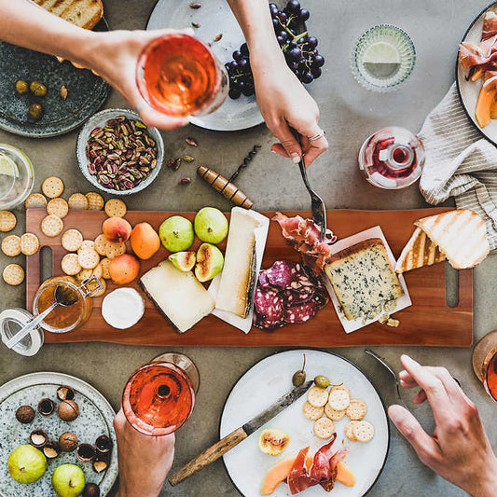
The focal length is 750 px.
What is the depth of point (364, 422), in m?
1.104
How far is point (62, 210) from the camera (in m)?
1.095
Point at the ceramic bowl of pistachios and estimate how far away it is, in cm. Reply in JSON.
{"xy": [119, 152], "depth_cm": 107.4}
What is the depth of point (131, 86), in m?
0.842
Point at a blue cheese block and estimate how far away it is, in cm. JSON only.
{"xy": [363, 279], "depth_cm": 109.5}
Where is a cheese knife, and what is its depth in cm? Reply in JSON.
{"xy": [238, 434], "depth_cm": 109.8}
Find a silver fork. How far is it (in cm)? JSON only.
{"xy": [313, 195], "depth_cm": 104.3}
